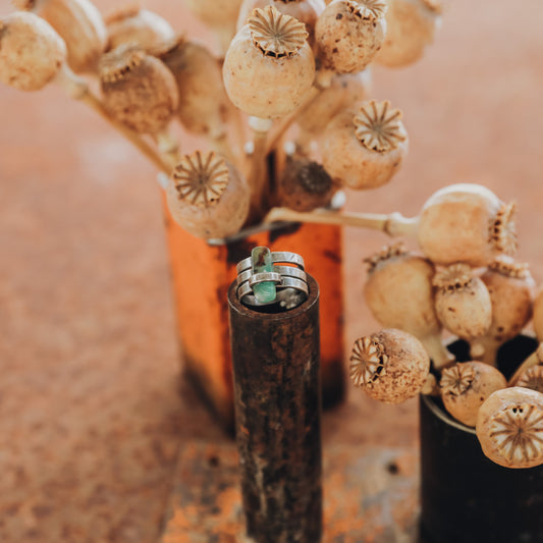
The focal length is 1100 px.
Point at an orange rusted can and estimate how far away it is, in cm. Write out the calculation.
Location: (212, 304)
Edge pixels: (177, 322), (340, 277)
Apparent size = √((340 − 177)² + (322 − 277)²) = 169 px
Real size ≈ 6.4 cm
Distance from the camera = focal length × real size ÷ apparent size = 1100 × 6.4 ÷ 169 = 41.7 cm
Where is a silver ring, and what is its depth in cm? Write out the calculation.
Location: (277, 276)
Edge pixels: (236, 282), (306, 279)
Apparent size = √((306 − 236)² + (282 − 279)²) = 70 px
Real size ≈ 2.0 cm
Distance from the camera = focal length × real size ÷ apparent size = 1100 × 2.0 ÷ 70 = 31.4 cm
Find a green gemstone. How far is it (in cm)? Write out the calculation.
Location: (259, 267)
Edge pixels: (259, 247), (266, 303)
Apparent size = √((266 − 259)² + (303 − 247)²) = 56 px
Real size ≈ 1.6 cm
Distance from the camera = focal length × real size ÷ apparent size = 1100 × 1.6 ÷ 56 = 31.4 cm
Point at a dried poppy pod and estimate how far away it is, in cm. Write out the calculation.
Location: (405, 297)
Edge pixels: (380, 252), (442, 366)
Apparent size = √((442 − 380)² + (366 − 252)²) = 130 px
Real size ≈ 4.1 cm
Distance from the camera = focal length × real size ÷ apparent size = 1100 × 4.1 ÷ 130 = 34.7 cm
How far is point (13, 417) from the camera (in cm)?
44.3
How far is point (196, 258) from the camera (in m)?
0.404
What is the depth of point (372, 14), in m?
0.319
